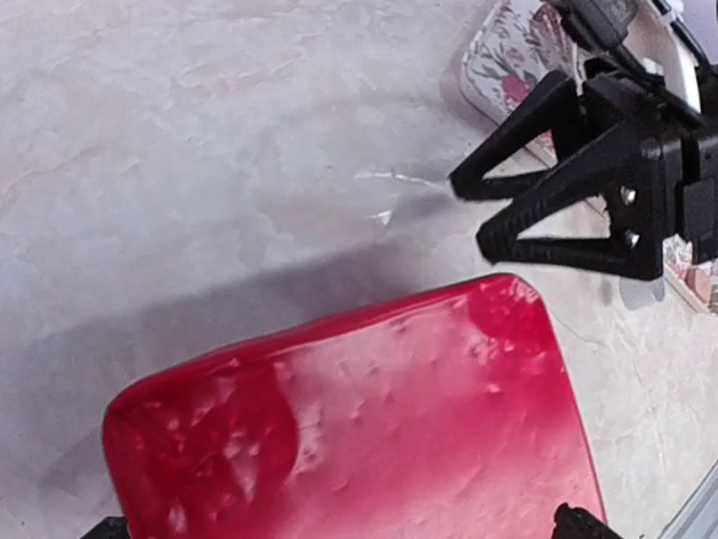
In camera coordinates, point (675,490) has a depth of 30.5 centimetres.
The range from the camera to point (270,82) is 27.0 centimetres.
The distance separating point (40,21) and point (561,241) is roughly 29.5 centimetres.
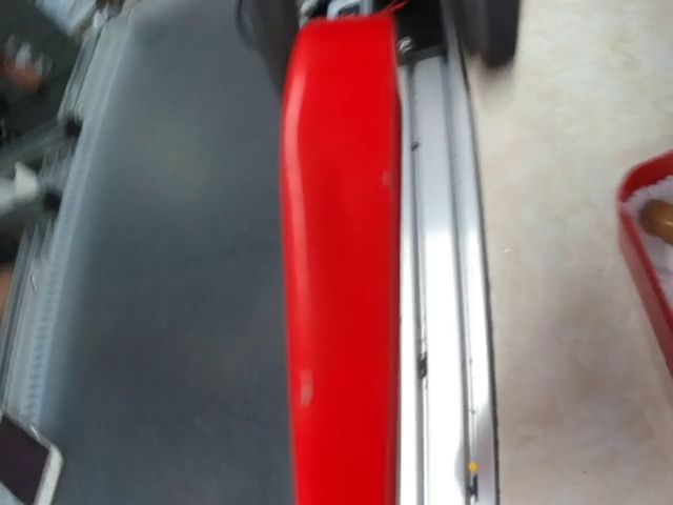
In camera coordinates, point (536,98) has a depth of 37.0 centimetres.
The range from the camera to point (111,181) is 59.6 centimetres.
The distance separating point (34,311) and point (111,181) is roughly 18.2 centimetres.
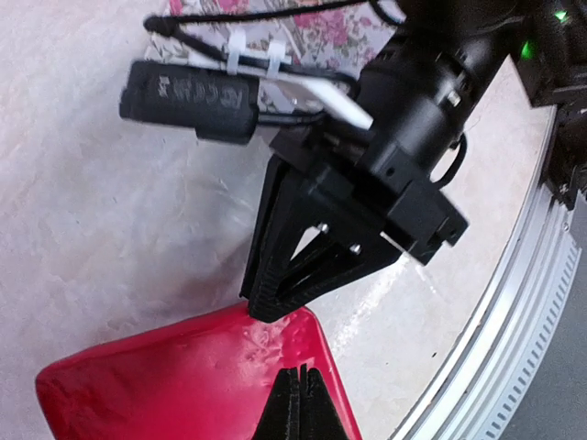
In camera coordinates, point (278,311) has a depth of 16.0 centimetres.
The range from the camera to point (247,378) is 15.8 centimetres.
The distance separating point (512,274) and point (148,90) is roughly 34.1 centimetres.
